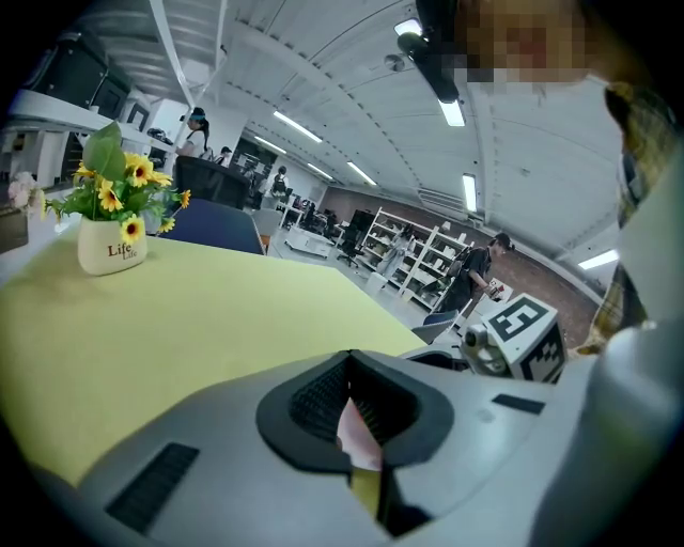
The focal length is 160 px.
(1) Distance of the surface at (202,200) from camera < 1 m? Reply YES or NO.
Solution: YES
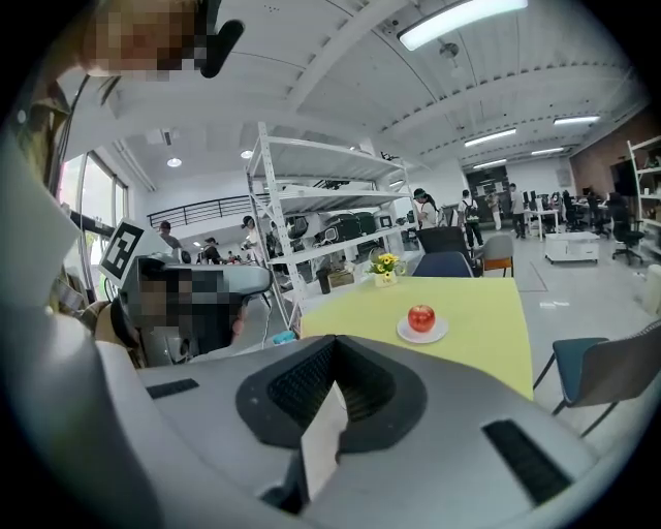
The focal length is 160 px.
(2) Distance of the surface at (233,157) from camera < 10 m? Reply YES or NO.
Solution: YES
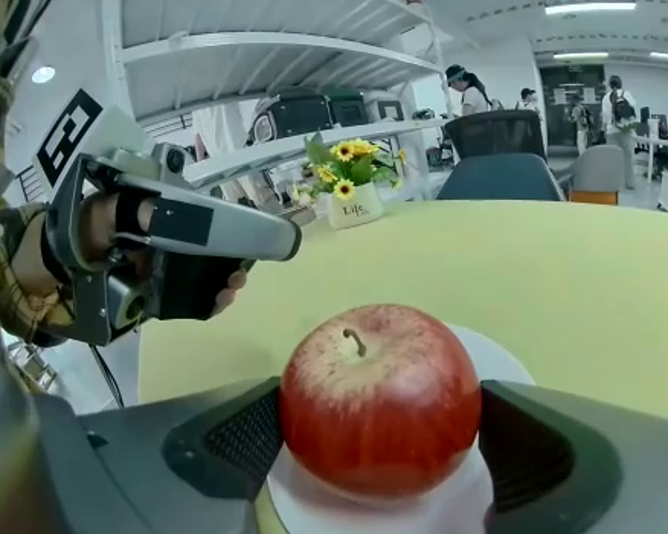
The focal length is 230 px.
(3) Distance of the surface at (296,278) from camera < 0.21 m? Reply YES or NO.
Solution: NO
